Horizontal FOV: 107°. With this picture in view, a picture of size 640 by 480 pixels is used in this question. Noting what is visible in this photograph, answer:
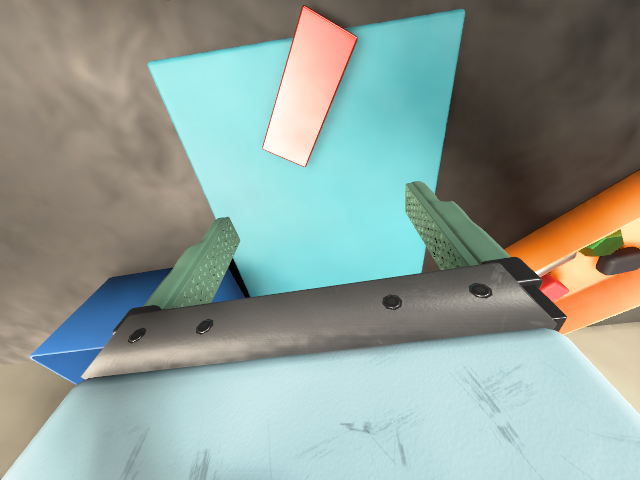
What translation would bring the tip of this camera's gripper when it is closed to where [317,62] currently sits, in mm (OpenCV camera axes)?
(0, -137, 53)

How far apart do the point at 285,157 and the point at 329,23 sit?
115 millimetres

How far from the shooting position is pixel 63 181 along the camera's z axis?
286 mm

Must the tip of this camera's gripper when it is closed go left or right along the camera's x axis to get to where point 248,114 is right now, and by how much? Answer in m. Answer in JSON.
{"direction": "left", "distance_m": 0.069}

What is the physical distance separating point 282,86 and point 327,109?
1.78 inches

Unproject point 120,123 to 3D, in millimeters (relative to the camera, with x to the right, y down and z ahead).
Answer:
(-210, -123, 248)

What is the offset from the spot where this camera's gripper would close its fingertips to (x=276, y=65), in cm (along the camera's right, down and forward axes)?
(-3.7, -14.1, 6.1)

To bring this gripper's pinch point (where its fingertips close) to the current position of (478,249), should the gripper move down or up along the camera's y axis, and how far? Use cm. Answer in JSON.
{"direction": "down", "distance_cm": 2.0}

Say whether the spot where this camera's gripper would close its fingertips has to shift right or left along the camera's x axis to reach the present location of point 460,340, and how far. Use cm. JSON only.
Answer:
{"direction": "right", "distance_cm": 3.1}

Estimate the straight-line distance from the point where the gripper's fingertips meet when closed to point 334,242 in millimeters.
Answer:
179

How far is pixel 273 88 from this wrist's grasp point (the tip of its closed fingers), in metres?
0.151

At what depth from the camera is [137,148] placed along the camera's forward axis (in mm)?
263

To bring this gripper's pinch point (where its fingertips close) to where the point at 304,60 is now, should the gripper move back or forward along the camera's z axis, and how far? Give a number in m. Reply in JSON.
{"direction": "forward", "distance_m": 0.052}

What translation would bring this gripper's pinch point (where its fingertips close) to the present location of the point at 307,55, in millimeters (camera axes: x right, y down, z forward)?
(-9, -141, 50)

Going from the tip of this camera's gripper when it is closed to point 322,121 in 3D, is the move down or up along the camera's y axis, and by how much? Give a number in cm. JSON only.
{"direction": "up", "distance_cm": 10.0}

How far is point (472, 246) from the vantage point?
8.5 centimetres

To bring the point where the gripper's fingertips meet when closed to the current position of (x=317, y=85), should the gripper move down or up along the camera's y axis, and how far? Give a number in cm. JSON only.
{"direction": "up", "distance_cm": 12.4}

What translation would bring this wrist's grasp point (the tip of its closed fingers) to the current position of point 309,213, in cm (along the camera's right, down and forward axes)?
(-1.1, -1.7, 15.0)

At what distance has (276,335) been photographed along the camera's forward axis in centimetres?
5.8

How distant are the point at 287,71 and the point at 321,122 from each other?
51 millimetres
